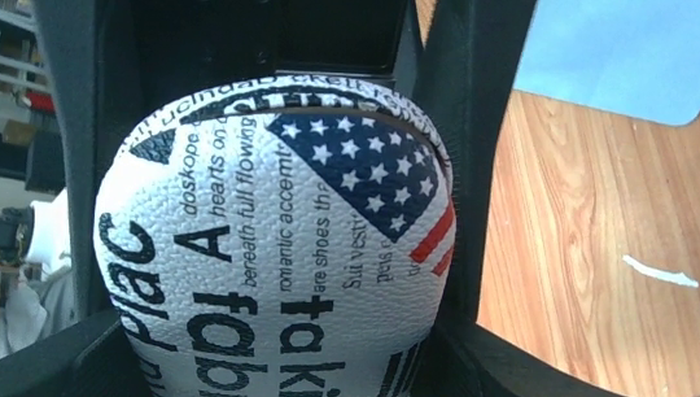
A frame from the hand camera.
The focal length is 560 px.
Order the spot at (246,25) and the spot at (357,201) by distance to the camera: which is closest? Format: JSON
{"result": "spot at (357,201)"}

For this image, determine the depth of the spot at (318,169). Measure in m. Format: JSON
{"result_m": 0.077}

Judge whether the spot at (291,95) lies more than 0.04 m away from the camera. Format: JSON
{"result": true}

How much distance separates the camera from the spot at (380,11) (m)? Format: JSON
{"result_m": 0.159}

